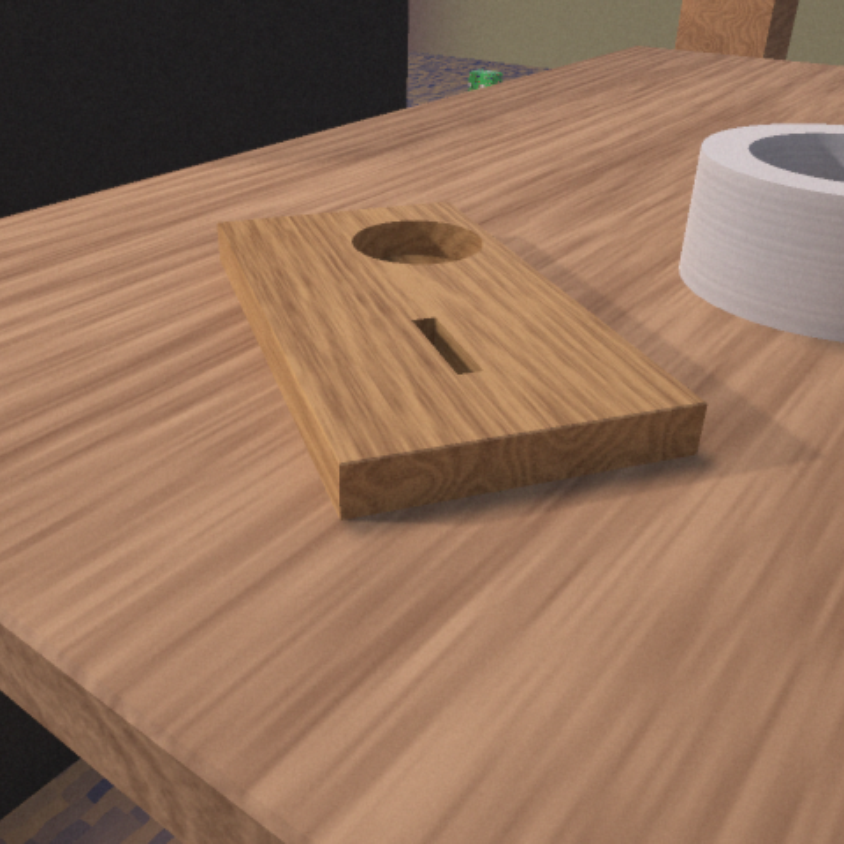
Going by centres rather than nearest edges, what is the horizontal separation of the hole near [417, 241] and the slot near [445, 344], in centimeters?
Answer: Approximately 8.9 cm.
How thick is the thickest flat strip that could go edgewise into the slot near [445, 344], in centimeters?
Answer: Approximately 0.8 cm.
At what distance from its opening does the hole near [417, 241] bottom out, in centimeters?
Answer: Approximately 1.4 cm.
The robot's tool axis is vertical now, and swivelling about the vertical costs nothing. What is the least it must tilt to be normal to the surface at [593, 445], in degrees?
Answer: Approximately 90°.
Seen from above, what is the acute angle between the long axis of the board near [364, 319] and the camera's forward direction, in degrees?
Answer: Approximately 21°.
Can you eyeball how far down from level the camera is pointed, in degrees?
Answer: Approximately 31°.
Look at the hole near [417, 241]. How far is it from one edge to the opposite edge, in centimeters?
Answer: Approximately 4.9 cm.
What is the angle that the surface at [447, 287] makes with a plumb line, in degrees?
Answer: Approximately 90°.
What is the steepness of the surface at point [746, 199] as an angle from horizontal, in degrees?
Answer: Approximately 90°.
